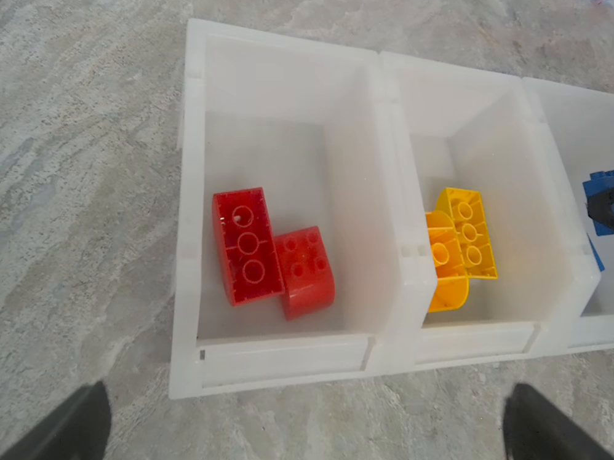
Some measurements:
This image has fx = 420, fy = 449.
Which way should the end effector shift to line up with the red lego near [251, 272], left or right?
Answer: Left
how far forward along the tool axis is the red lego near [251, 272] relative to the finger tips
Measure in centimeters. Round it.
Answer: 14 cm
